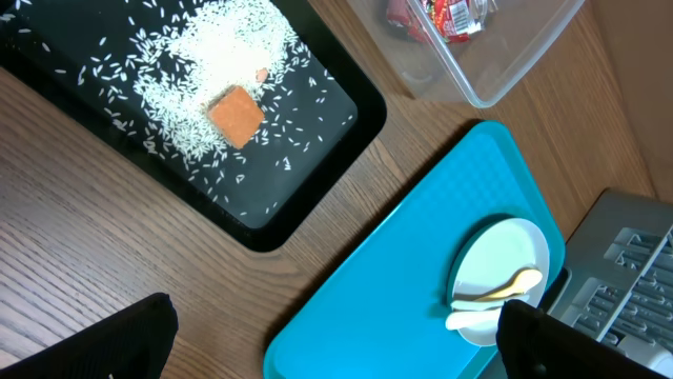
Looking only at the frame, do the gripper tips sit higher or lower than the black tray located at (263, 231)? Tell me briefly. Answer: The gripper tips are lower in the frame.
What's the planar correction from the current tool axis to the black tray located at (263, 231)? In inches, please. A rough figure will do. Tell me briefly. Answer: Move 3 in left and 4 in down.
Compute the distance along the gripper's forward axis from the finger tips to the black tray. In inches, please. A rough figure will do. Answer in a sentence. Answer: The forward offset of the black tray from the gripper's fingertips along the approach axis is 8 in.
